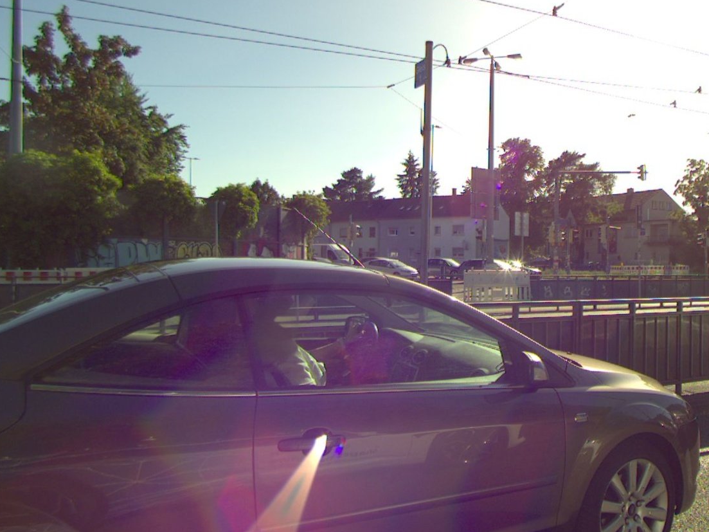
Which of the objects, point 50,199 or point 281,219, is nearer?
point 50,199

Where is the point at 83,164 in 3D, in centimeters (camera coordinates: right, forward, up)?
(-850, 2166, 314)

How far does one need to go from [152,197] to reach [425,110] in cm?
1931

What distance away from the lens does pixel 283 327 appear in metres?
3.39

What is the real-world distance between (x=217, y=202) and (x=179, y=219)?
3.09m

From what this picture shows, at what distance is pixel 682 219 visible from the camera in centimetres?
7110

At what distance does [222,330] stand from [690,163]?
7909 cm

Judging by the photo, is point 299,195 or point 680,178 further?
point 680,178

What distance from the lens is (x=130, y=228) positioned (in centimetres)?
2320

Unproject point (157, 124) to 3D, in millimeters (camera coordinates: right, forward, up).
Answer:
(-14883, 51540, 10542)

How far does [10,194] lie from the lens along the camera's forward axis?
20679 millimetres

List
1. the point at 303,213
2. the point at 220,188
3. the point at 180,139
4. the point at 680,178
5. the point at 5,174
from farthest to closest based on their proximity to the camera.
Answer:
the point at 680,178 → the point at 180,139 → the point at 303,213 → the point at 220,188 → the point at 5,174

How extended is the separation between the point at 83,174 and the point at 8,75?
3470 millimetres

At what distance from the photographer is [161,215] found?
23.3m

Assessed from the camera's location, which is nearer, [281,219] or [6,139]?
[6,139]

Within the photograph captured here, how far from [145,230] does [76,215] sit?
94.3 inches

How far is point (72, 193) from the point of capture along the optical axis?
21444 mm

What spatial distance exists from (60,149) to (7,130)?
4.59 metres

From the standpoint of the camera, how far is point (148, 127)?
51586mm

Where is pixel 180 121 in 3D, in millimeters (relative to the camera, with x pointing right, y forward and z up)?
(-13089, 51077, 10669)

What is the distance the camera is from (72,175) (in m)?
22.2

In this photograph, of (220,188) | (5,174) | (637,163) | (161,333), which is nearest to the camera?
(161,333)

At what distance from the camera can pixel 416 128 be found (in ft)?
16.7
